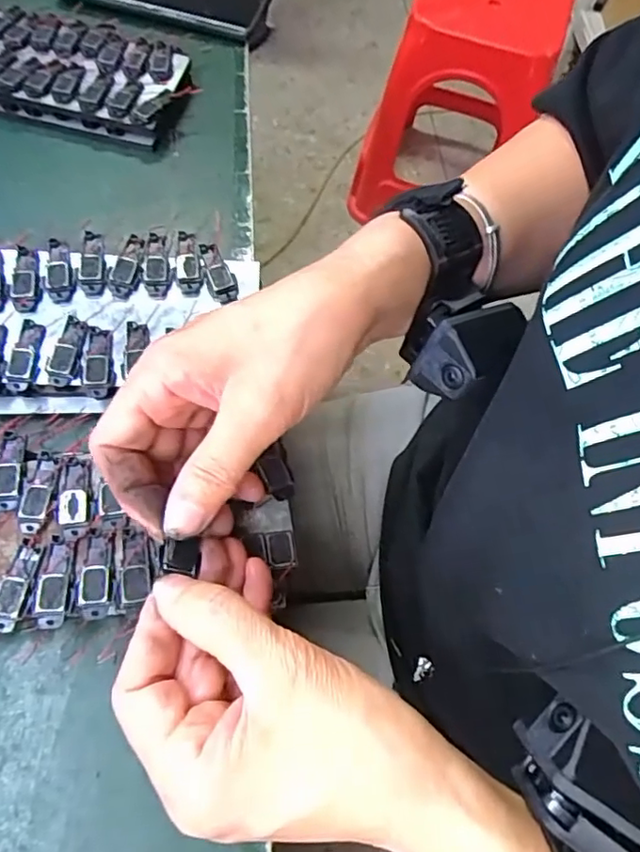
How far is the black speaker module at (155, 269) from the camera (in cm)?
33.5
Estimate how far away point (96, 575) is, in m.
0.262
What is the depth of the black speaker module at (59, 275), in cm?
32.8
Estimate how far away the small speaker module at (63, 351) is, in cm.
31.4
